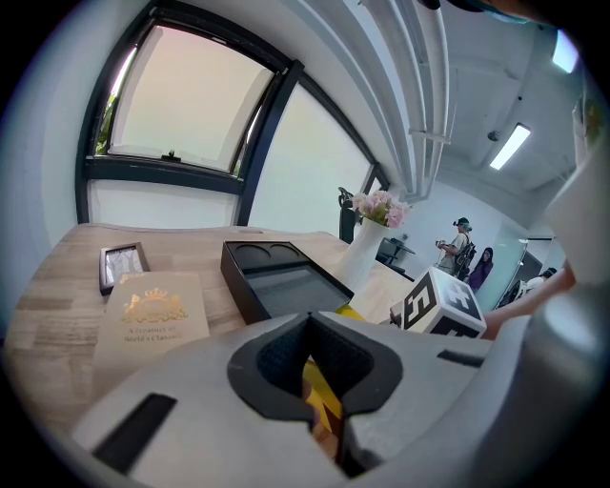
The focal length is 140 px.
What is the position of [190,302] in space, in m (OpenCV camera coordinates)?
(-0.172, 0.089, 0.171)

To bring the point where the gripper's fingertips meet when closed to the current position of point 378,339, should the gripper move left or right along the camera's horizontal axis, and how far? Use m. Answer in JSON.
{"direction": "right", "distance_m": 0.027}

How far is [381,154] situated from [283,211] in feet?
4.82

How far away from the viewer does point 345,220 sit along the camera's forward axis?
114.7 centimetres

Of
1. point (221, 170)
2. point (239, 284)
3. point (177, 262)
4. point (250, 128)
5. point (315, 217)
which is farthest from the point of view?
point (315, 217)

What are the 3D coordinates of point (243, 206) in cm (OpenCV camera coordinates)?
(-38.3, -22.5, 82.8)

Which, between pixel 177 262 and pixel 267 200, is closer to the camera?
pixel 177 262

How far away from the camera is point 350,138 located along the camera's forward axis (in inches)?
51.77

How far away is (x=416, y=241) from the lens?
2.91 metres

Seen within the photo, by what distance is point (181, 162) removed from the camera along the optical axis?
24.47 inches

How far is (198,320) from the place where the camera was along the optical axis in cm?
15.4

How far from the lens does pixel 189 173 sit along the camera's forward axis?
0.57m

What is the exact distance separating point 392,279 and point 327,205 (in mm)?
1098

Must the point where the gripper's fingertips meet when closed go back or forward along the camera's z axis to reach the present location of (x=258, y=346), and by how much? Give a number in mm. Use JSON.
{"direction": "back", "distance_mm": 52}

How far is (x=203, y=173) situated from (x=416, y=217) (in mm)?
3919

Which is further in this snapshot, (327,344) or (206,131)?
(206,131)

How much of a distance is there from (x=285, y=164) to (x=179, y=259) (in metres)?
0.95

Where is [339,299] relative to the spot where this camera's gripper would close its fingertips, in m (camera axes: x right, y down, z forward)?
(0.064, 0.068, 0.181)

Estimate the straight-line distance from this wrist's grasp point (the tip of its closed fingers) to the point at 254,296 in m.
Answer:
0.13

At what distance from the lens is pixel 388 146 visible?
4.178 ft

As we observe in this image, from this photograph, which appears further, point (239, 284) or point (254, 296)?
point (239, 284)

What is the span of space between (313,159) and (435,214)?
10.821ft

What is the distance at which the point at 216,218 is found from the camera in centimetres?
82.2

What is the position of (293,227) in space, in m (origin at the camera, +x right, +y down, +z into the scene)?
(-0.123, -0.148, 1.347)

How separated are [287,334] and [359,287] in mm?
377

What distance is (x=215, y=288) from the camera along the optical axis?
0.27 meters

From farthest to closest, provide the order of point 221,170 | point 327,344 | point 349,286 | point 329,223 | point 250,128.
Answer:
1. point 329,223
2. point 221,170
3. point 250,128
4. point 349,286
5. point 327,344
